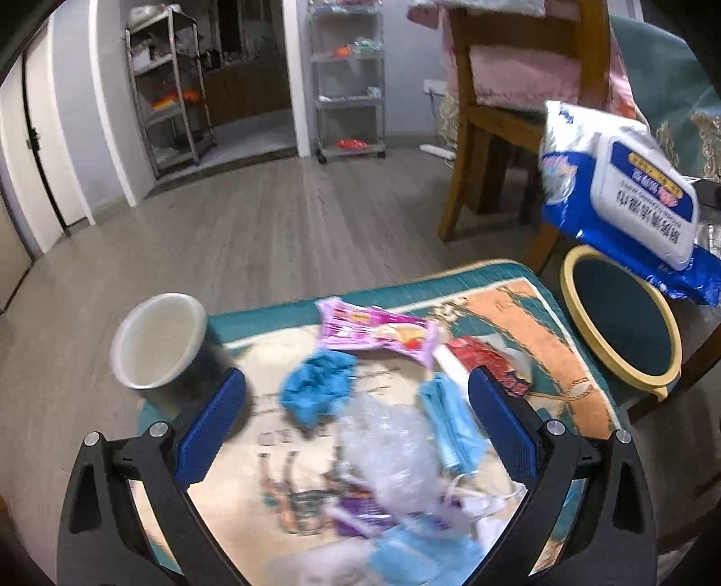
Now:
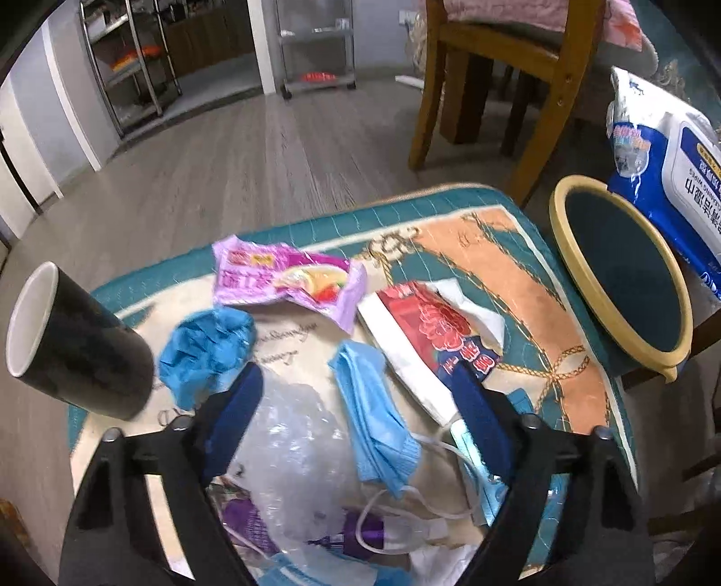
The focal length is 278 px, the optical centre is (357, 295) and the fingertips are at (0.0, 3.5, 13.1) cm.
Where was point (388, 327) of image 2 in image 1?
[456, 367]
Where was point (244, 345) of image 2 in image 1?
[349, 380]
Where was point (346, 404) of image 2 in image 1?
[435, 417]
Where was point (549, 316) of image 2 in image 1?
[561, 357]
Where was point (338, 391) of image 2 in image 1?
[425, 413]
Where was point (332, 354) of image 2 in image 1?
[417, 387]
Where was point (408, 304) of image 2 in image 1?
[467, 351]
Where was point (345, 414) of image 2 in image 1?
[433, 428]
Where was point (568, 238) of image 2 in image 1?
[573, 299]
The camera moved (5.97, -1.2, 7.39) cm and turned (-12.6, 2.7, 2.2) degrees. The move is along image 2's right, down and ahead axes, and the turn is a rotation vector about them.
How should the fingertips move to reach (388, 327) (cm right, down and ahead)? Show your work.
Same point in image 1: (456, 367)
Lens distortion: too large to triangulate
Depth by eye ≈ 17.6 cm
Right of the camera = (x - centre x) × depth / focal length = (388 - 357) × 17.6 / 278 = 2.0 cm
Down from the camera = (y - centre y) × depth / focal length = (327 - 295) × 17.6 / 278 = 2.0 cm
Offset = (right, down, depth) - fingertips = (2.0, 2.0, 17.6) - (0.0, 3.5, 13.1) = (2.0, -1.5, 4.5) cm
Would the fingertips close on that exact spot? no
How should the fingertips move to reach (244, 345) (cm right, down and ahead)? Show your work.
Same point in image 1: (349, 380)
Lens distortion: too large to triangulate
Depth by eye ≈ 17.2 cm
Right of the camera ≈ -7.5 cm
Down from the camera ≈ 3.3 cm
Offset = (right, down, depth) - fingertips = (-7.5, 3.3, 17.2) - (0.0, 3.5, 13.1) = (-7.5, -0.2, 4.1) cm
Would the fingertips close on that exact spot? no
